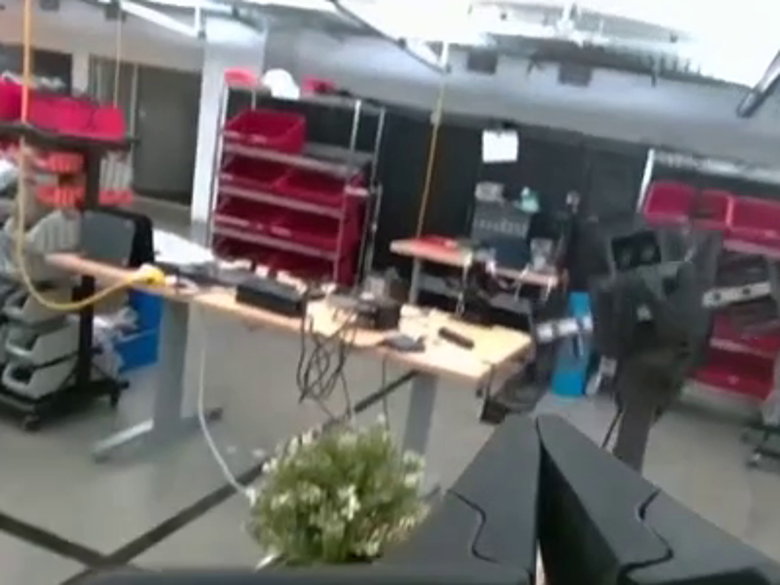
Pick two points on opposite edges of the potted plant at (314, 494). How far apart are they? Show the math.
Physical size ≈ 17.5 cm
Edges: (254, 497), (418, 490)
Size in pixels = √((418 − 254)² + (497 − 490)²) = 164 px
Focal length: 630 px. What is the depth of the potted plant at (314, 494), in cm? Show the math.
Distance from the camera = focal length × physical size ÷ size in pixels = 630 × 17.5 ÷ 164 = 67.2 cm
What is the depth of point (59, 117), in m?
2.457
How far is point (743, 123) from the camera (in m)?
4.529
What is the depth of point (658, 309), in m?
0.451
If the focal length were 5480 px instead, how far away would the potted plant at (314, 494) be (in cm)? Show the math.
Distance from the camera = focal length × physical size ÷ size in pixels = 5480 × 17.5 ÷ 164 = 584.8 cm
